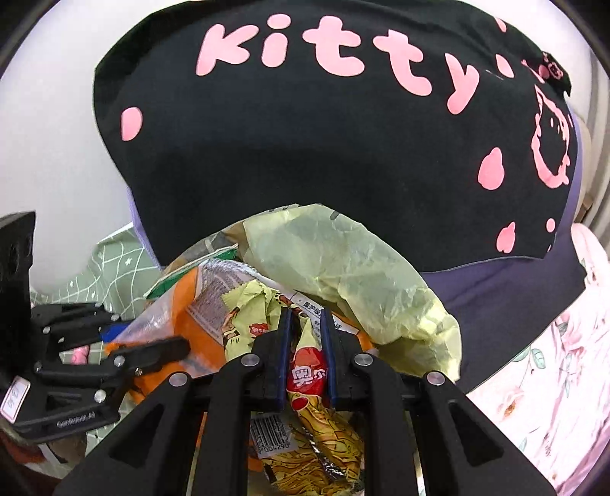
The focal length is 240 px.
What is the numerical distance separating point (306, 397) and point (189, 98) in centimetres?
22.6

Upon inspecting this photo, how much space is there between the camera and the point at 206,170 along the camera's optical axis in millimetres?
176

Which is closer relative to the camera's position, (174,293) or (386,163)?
(174,293)

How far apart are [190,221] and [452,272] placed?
14.88 inches

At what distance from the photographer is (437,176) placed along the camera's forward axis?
210mm

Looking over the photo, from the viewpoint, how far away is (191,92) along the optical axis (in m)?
0.15

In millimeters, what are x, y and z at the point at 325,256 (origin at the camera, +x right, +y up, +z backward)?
(13, 0, -146)

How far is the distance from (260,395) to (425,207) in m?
0.24

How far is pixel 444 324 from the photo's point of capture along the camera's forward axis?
0.09 meters

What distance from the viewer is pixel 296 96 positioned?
156mm

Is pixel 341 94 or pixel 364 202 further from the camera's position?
pixel 364 202

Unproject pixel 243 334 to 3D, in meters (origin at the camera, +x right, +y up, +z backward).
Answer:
(-0.031, -0.040, -0.114)

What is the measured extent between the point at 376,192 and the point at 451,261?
20.9 centimetres

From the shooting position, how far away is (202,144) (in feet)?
0.55

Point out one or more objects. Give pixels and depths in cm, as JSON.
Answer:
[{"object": "yellow wrapper", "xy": [313, 435], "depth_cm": 7.1}]

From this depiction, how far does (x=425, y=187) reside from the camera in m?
0.21

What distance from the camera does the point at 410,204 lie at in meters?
0.22

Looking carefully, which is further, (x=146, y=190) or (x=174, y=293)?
(x=146, y=190)
